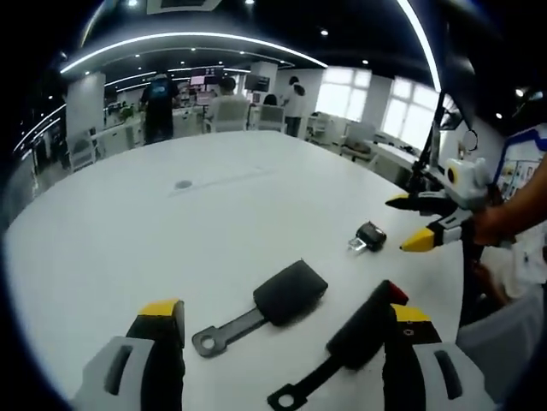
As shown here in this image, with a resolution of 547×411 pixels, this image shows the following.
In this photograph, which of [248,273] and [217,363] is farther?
[248,273]

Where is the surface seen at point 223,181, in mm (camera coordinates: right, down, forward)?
(-133, -87, 399)

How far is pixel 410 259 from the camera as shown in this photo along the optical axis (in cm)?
28.4

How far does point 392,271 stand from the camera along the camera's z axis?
256 mm

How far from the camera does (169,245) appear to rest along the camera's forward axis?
228 millimetres

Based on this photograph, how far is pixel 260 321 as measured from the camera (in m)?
0.171

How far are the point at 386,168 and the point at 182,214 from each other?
277.8 centimetres

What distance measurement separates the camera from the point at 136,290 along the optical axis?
0.158 m

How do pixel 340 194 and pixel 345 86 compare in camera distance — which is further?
pixel 345 86

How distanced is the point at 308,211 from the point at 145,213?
0.317 metres

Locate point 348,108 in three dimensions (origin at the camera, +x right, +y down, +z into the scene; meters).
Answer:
(2.022, -3.320, 4.415)

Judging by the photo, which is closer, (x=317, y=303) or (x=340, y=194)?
(x=317, y=303)

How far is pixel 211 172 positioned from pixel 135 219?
235 mm

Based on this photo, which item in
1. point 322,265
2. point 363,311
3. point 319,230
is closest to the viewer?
point 363,311

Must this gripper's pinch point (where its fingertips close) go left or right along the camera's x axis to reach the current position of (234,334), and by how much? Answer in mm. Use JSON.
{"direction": "left", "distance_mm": 50}

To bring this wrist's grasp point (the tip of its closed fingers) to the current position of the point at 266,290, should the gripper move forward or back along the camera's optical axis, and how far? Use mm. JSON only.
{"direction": "forward", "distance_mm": 66}

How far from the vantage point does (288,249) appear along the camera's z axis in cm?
26.6

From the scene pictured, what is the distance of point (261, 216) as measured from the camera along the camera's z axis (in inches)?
12.53

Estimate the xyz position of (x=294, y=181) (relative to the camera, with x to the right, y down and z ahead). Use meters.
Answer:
(0.035, -0.096, 0.461)

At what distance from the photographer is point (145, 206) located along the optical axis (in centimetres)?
28.2

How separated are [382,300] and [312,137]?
499.6 cm

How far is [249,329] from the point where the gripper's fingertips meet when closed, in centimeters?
8.1

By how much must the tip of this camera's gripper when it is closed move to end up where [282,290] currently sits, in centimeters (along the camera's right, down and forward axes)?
(-0.2, 1.7, 6.6)

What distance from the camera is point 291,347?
0.500 feet

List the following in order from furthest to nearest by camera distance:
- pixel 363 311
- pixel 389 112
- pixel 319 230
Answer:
pixel 389 112, pixel 319 230, pixel 363 311

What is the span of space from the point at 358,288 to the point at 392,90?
18.816ft

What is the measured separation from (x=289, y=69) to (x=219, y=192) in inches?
284.10
